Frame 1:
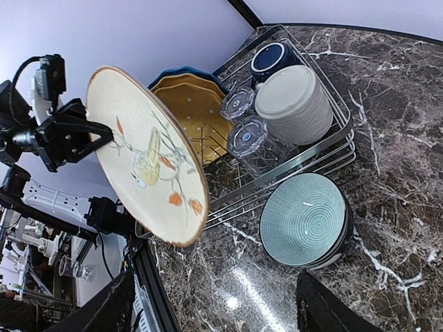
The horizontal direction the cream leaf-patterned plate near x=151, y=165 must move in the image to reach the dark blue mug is right.
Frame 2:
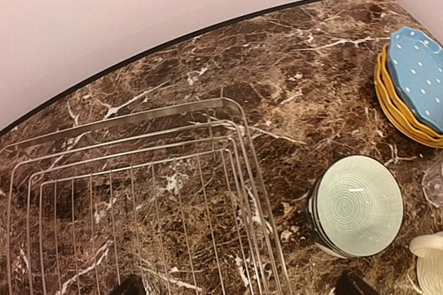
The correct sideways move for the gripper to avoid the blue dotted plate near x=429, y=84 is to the left.
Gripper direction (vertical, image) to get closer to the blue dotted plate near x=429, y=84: up.
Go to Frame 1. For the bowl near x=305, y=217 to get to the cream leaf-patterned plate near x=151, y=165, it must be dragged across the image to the left.
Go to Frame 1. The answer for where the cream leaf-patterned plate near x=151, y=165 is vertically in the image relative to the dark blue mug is down.
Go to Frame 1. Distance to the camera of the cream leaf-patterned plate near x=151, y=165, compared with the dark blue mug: closer.
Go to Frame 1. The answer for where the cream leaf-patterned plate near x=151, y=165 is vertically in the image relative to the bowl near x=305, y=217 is up.
